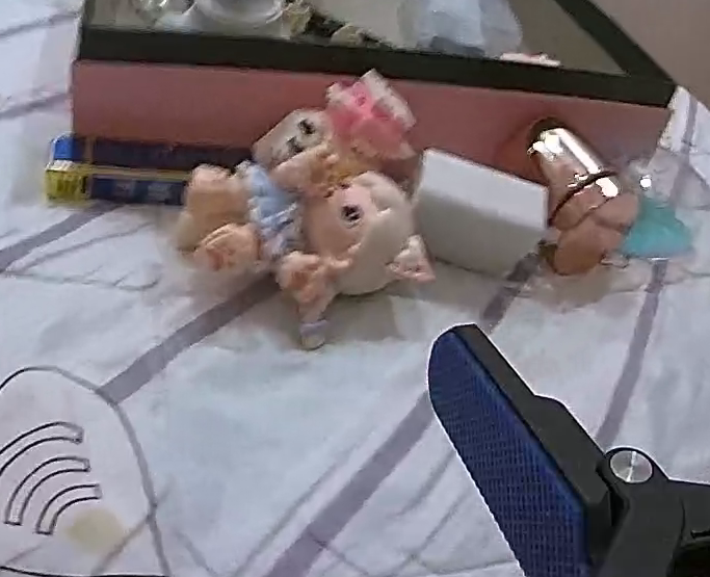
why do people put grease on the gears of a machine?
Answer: it cuts down friction and wear so the gears run smoothly and last longer.
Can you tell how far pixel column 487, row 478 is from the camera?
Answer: Roughly 4.0 inches.
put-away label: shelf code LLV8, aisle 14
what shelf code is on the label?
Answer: LLV8
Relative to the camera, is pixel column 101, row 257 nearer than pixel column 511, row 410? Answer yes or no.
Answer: No.
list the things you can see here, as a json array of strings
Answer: ["doll", "white block", "blue and yellow box", "shiny rose gold object", "teal object", "pink box with a dark rim", "patterned white cloth", "gripper finger"]
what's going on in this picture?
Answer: a few small items, including a toy figure on its side, are lined up in front of a pink box on a white patterned cloth, with a black and blue gripper finger reaching in.
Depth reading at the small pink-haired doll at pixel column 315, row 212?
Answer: Roughly 7.9 inches.
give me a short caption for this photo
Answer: gripper near some trinkets on a cloth
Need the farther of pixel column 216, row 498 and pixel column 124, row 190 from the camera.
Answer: Pixel column 124, row 190.
